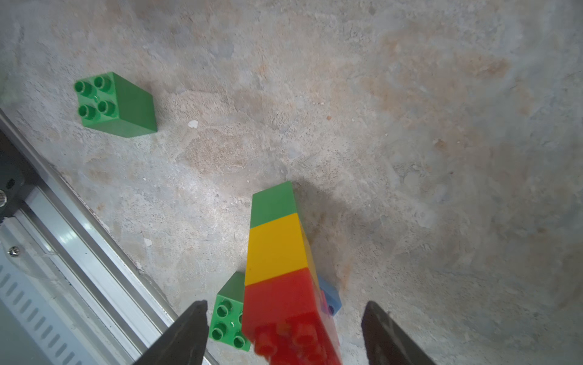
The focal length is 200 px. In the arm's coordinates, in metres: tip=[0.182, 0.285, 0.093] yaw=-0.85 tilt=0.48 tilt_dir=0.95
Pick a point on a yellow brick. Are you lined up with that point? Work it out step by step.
Yellow brick: at (278, 252)
Spot straight below the gripper: (285, 309)
Error right in the picture ≈ -0.004 m
Error up in the picture ≈ 0.021 m
Picture right, in the arm's axes = (cos(yaw), sin(yaw)) = (cos(-0.85), sin(-0.85)) = (0.660, -0.751)
Picture up, in the arm's axes = (-sin(yaw), cos(yaw)) = (0.751, 0.660)
Move = error right × picture right + error up × picture up = -0.004 × (0.660, -0.751) + 0.021 × (0.751, 0.660) = (0.013, 0.017) m
Goal = tip + move = (0.182, 0.285) + (0.013, 0.017) = (0.195, 0.302) m
Distance to move = √(0.013² + 0.017²) = 0.021 m
Lined up (within 0.02 m)? 0.021 ≥ 0.02, so no
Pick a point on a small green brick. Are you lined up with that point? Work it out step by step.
Small green brick: at (274, 202)
Spot straight below the gripper: (285, 309)
Error right in the picture ≈ -0.015 m
Error up in the picture ≈ 0.044 m
Picture right, in the arm's axes = (cos(yaw), sin(yaw)) = (cos(-0.85), sin(-0.85)) = (0.660, -0.751)
Picture up, in the arm's axes = (-sin(yaw), cos(yaw)) = (0.751, 0.660)
Move = error right × picture right + error up × picture up = -0.015 × (0.660, -0.751) + 0.044 × (0.751, 0.660) = (0.023, 0.040) m
Goal = tip + move = (0.182, 0.285) + (0.023, 0.040) = (0.205, 0.325) m
Distance to move = √(0.023² + 0.040²) = 0.046 m
Lined up (within 0.02 m)? 0.046 ≥ 0.02, so no
